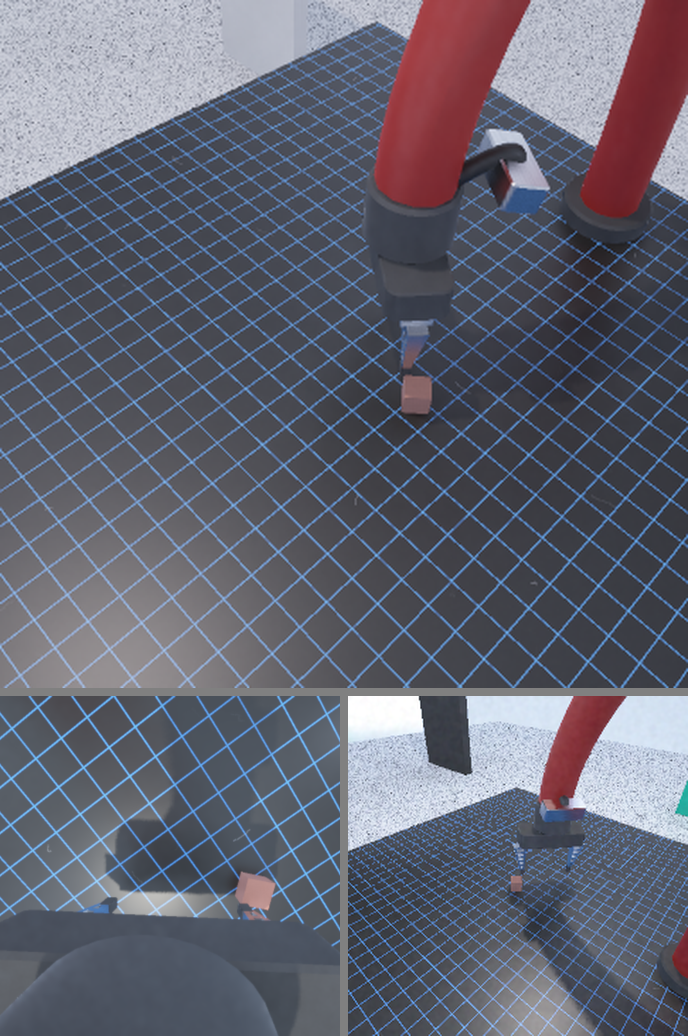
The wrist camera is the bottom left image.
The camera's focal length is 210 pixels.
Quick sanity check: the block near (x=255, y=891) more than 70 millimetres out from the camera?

Yes

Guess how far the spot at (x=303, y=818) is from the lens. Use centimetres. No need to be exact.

Approximately 16 centimetres

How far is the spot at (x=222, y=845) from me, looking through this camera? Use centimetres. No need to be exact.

Approximately 17 centimetres

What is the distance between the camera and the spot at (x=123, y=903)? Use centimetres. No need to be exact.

Approximately 19 centimetres

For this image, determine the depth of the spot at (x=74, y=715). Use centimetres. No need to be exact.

Approximately 17 centimetres

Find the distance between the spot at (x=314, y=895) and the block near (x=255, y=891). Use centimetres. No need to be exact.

Approximately 7 centimetres

